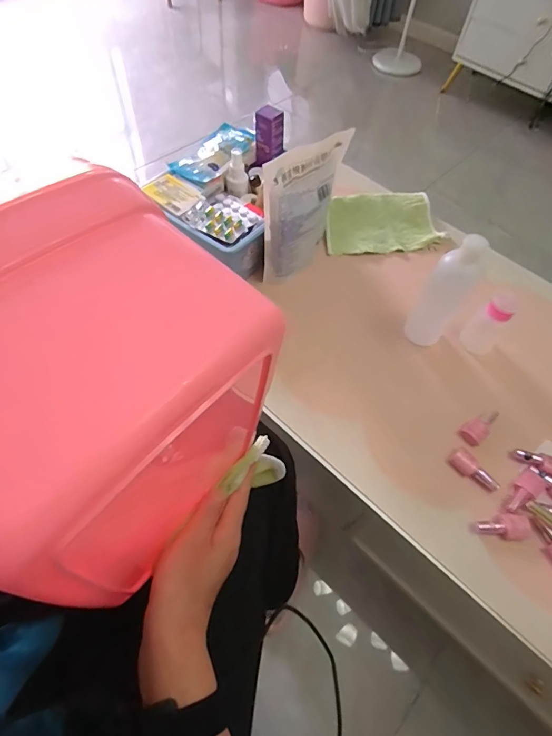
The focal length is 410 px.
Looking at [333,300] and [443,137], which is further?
[443,137]

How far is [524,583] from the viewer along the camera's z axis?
20.50 inches

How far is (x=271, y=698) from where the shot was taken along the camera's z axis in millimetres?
744

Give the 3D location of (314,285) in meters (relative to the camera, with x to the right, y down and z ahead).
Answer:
(0.071, -0.154, 0.758)

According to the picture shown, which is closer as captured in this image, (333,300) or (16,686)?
(16,686)

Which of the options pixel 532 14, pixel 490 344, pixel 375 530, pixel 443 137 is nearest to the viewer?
pixel 490 344

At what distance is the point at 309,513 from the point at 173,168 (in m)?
0.73

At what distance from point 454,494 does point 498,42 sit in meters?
2.06

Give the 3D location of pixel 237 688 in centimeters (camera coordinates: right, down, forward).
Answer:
(-3.9, 32.6, 41.4)

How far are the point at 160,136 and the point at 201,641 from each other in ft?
6.58

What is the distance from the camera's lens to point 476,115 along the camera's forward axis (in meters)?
1.97

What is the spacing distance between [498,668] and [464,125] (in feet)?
7.32

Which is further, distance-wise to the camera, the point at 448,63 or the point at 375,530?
the point at 448,63

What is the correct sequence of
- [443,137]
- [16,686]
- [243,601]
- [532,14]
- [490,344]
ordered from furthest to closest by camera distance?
[443,137] → [532,14] → [490,344] → [243,601] → [16,686]

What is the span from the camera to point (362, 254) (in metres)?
0.82

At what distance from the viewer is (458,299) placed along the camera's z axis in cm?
61.4

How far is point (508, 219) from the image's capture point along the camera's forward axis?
5.719 ft

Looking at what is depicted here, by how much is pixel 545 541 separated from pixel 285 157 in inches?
25.43

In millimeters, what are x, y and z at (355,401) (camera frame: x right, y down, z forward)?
(134, 57, 688)

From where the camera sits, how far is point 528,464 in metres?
0.60

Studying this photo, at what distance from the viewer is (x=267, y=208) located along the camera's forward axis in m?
0.62

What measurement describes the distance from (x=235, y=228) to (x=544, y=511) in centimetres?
62.1

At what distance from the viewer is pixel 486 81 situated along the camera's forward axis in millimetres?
1929
